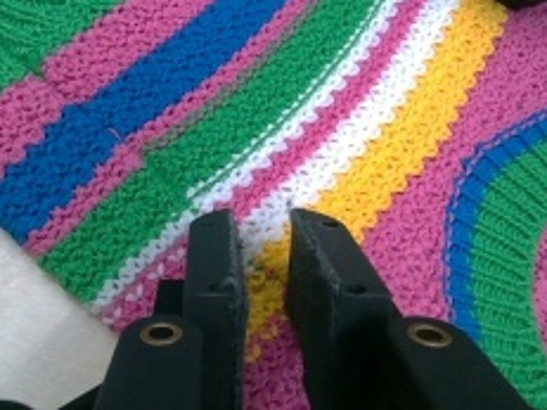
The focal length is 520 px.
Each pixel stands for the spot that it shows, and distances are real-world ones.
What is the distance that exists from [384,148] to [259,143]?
3.2 cm

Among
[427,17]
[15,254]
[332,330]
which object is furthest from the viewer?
[427,17]

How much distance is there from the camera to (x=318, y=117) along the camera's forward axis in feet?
0.429

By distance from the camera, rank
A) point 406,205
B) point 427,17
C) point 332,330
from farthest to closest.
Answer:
1. point 427,17
2. point 406,205
3. point 332,330

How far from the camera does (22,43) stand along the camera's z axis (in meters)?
0.118

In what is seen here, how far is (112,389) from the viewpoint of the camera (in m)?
0.057

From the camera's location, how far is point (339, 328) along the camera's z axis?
72 millimetres

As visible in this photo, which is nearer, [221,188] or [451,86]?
[221,188]

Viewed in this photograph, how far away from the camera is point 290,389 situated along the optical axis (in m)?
0.091

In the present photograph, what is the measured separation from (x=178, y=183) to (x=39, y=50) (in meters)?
0.047

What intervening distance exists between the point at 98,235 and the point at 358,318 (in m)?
0.062

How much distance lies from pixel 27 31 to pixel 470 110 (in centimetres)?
11.4

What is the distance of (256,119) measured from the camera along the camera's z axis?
127 millimetres

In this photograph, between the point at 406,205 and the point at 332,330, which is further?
the point at 406,205

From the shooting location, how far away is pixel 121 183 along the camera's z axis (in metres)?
0.112

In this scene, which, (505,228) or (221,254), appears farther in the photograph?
(505,228)

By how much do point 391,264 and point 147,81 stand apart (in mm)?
71

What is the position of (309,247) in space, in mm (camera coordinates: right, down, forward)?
(6, 7, 85)

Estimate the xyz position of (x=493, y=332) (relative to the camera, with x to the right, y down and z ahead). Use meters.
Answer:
(0.049, 0.029, 0.119)

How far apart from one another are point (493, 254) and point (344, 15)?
0.073 meters

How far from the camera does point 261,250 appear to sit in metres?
0.099

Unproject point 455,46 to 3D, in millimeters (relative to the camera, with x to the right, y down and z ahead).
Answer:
(49, -43, 148)

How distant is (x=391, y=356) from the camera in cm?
6.8
